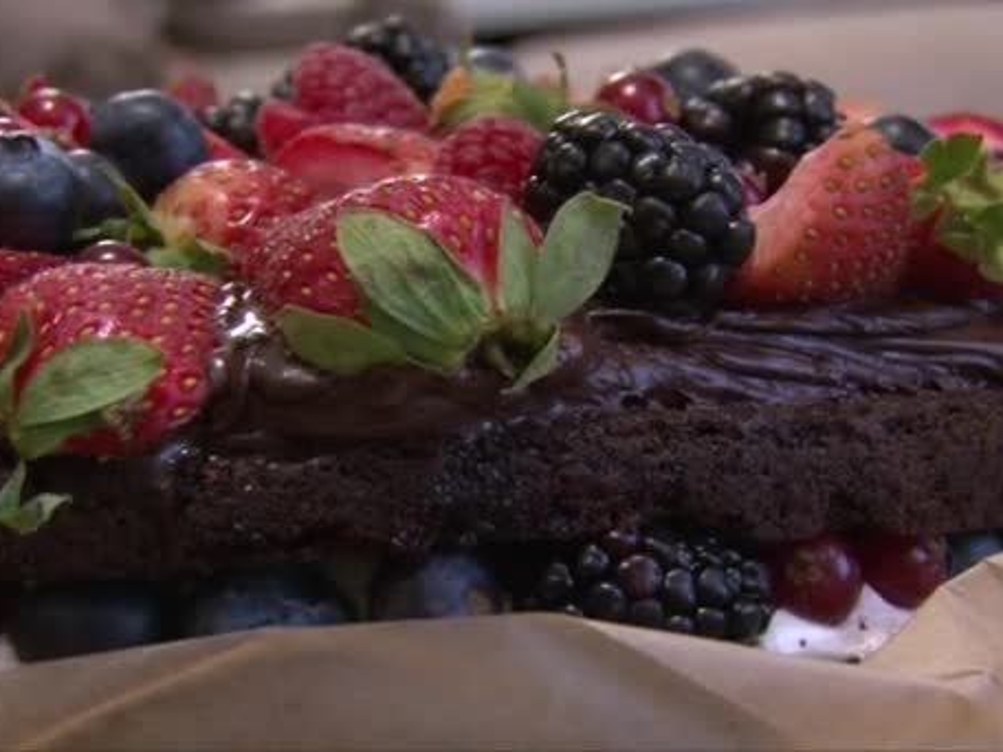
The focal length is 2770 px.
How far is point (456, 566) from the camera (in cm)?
30.8
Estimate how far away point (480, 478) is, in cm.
30.4
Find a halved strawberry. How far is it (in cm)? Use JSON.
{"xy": [832, 225], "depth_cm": 32.2}
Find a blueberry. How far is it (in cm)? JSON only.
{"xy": [265, 601], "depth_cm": 30.5}
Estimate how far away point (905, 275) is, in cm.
33.5
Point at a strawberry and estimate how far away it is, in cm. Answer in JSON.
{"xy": [430, 278], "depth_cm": 28.8}
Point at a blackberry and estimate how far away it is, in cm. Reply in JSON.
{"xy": [660, 585], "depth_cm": 30.4}
